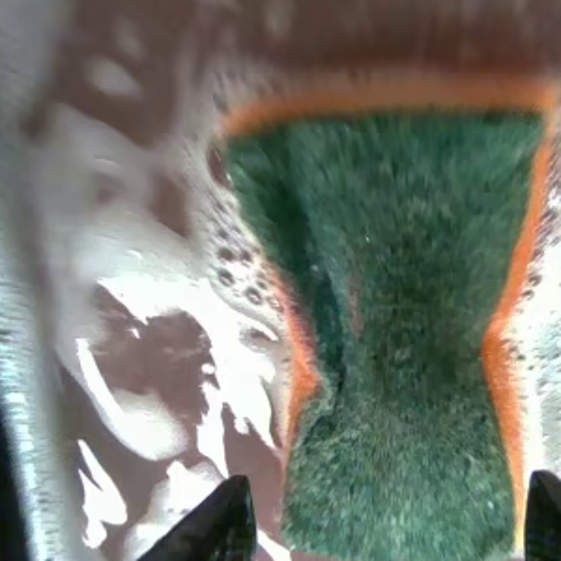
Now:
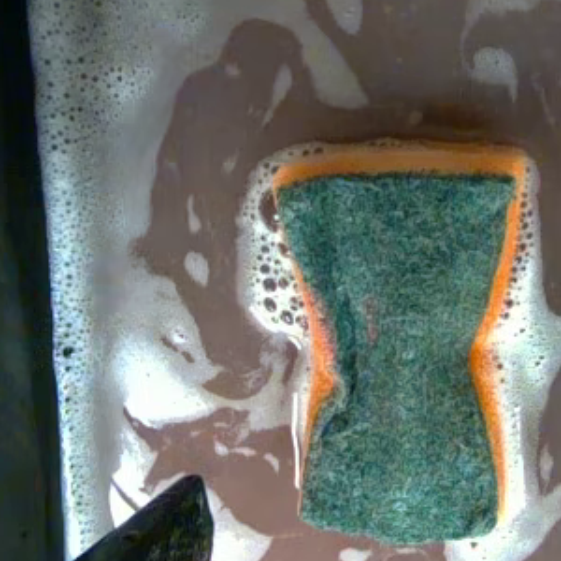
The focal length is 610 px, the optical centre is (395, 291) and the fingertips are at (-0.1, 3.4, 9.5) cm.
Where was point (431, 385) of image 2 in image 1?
[433, 388]
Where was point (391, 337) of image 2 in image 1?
[380, 331]
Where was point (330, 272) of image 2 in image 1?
[301, 246]
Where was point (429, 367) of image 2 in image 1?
[429, 367]
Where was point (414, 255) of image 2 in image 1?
[407, 224]
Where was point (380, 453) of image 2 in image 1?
[372, 469]
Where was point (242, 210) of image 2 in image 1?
[186, 161]
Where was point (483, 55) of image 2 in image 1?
out of view
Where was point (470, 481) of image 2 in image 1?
[482, 499]
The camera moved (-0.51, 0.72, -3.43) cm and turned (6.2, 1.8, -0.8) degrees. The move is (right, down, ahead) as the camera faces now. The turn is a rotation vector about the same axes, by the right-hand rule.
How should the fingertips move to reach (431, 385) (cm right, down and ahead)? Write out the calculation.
Same point in image 1: (433, 388)
Lens distortion: small
Corrected for the turn = (433, 388) rotated by (-6.2, -1.8, 0.8) degrees = (413, 457)
Shift in y = 457 − 385 = 72 px
Pixels from centre = 457 − 291 = 166 px
Depth = (focal length × move down − pixels from centre × move ahead) / shift = (610 × 0.72 − 166 × (-3.43)) / 72 = (439.2 − (-569.38)) / 72 = 1008.58 / 72 = 14.0 cm
Right of the camera = (x − centre x) × depth / focal length = (431 − 395) × 14.0 / 610 = 0.8 cm
Down from the camera = (y − centre y) × depth / focal length = (385 − 291) × 14.0 / 610 = 2.2 cm
From the fingertips = (right, down, depth) − fingertips = (0.8, 2.2, 14.0) − (-0.1, 3.4, 9.5) = (0.9, -1.2, 4.5) cm
Between the fingers? no
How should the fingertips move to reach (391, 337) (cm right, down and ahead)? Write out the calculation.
Same point in image 1: (380, 331)
Lens distortion: small
Corrected for the turn = (380, 331) rotated by (-6.2, -1.8, 0.8) degrees = (359, 398)
Shift in y = 398 − 337 = 61 px
Pixels from centre = 398 − 291 = 107 px
Depth = (focal length × move down − pixels from centre × move ahead) / shift = (610 × 0.72 − 107 × (-3.43)) / 61 = (439.2 − (-367.01)) / 61 = 806.21 / 61 = 13.2 cm
Right of the camera = (x − centre x) × depth / focal length = (391 − 395) × 13.2 / 610 = -0.1 cm
Down from the camera = (y − centre y) × depth / focal length = (337 − 291) × 13.2 / 610 = 1.0 cm
From the fingertips = (right, down, depth) − fingertips = (-0.1, 1.0, 13.2) − (-0.1, 3.4, 9.5) = (0.0, -2.4, 3.7) cm
Between the fingers? no
